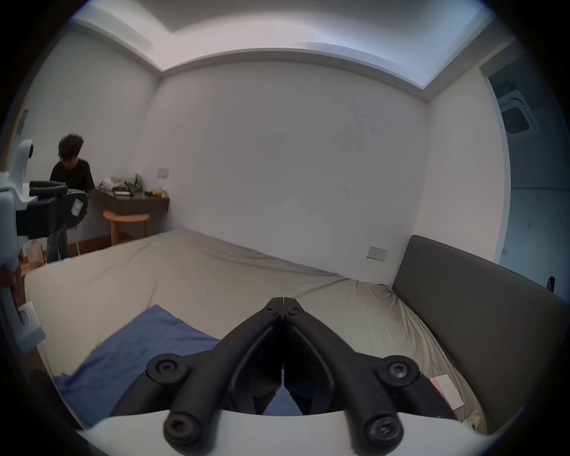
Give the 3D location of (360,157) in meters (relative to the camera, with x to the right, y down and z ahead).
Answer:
(0.593, -0.560, 1.174)

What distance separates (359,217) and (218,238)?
1199mm

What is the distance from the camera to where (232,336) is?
0.217ft

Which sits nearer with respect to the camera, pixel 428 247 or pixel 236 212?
pixel 428 247

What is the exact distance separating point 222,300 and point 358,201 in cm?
114.4

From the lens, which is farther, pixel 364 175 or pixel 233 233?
pixel 233 233

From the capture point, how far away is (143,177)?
147.8 cm

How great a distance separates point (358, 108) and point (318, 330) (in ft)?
5.281

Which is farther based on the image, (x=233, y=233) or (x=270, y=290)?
(x=233, y=233)

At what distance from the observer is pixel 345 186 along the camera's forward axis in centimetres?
122.3

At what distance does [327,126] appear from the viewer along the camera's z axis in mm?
1172

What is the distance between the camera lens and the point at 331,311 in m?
0.779

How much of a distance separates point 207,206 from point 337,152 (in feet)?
3.898

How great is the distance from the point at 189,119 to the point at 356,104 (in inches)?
63.11

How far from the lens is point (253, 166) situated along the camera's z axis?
4.245 feet

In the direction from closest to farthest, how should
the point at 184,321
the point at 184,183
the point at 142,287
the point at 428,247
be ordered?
the point at 184,321
the point at 142,287
the point at 428,247
the point at 184,183

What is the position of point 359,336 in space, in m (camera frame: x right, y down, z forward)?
(0.331, 0.484, 0.608)

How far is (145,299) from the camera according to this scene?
47.6 cm

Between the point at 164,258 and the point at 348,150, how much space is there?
1494mm

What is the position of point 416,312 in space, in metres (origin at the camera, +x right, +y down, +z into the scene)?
(0.869, 0.558, 0.798)

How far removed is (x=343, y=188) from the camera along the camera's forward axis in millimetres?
1227

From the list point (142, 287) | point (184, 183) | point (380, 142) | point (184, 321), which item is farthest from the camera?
point (184, 183)

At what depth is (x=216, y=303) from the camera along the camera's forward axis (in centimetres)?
63.6
